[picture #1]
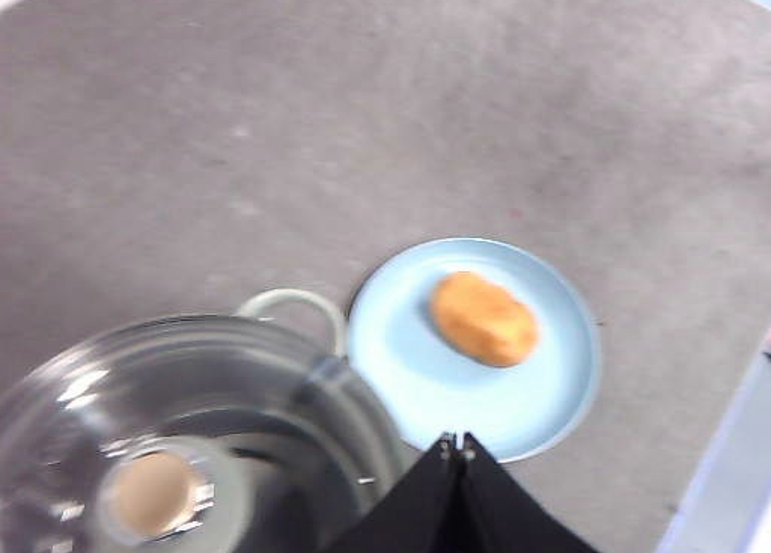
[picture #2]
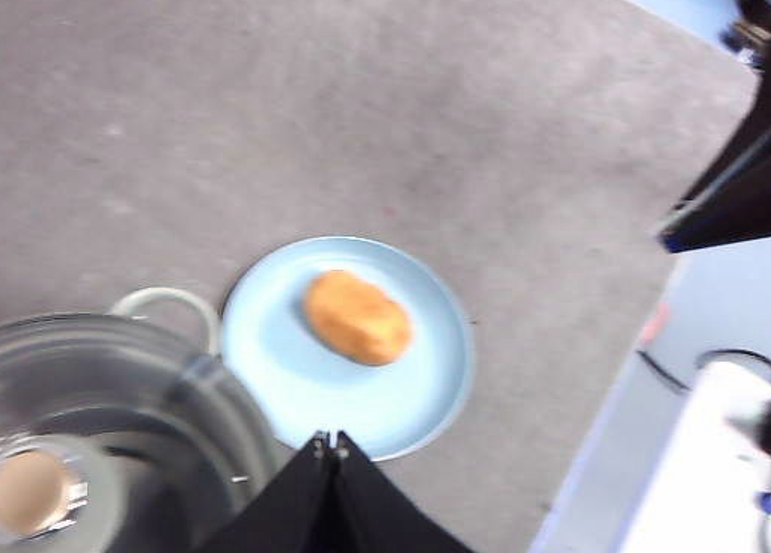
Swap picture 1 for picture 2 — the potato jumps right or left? left
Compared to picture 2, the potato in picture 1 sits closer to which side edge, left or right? right
